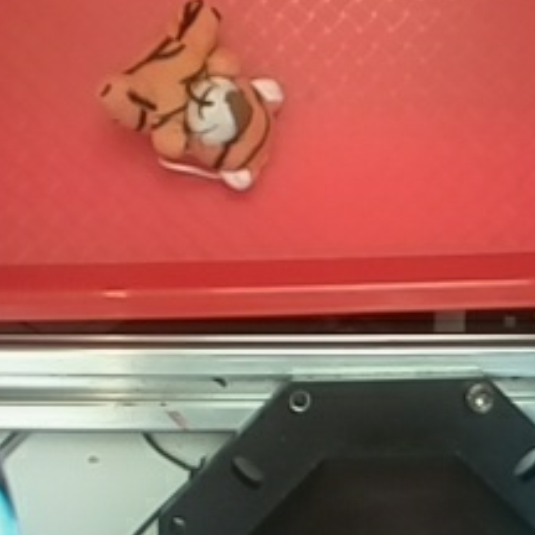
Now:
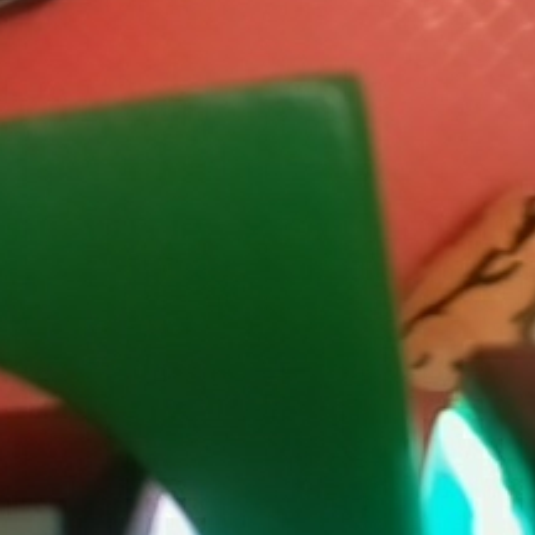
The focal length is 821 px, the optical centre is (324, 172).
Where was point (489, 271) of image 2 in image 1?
[164, 51]
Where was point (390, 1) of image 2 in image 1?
out of view
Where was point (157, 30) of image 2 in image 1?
out of view
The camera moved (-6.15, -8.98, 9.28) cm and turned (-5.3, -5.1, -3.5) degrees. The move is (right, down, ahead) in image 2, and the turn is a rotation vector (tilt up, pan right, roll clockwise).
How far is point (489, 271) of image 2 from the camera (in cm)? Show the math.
Match in image 1: (164, 51)
Lens distortion: small
Without the rotation = (164, 51) rotated by (5.3, 5.1, 3.5) degrees = (247, -33)
Disparity in y = -33 - 271 = -304 px
Pixels from centre = -33 - 172 = -205 px
Depth = (focal length × move down - pixels from centre × move ahead) / disparity = (821 × (-8.98) - (-205) × 9.28) / (-304) = (-7372.58 - (-1902.4)) / (-304) = -5470.18 / (-304) = 18.0 cm
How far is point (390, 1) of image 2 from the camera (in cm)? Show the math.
Match in image 1: out of view, so can't triangulate
Estimated depth ≈ 19.7 cm
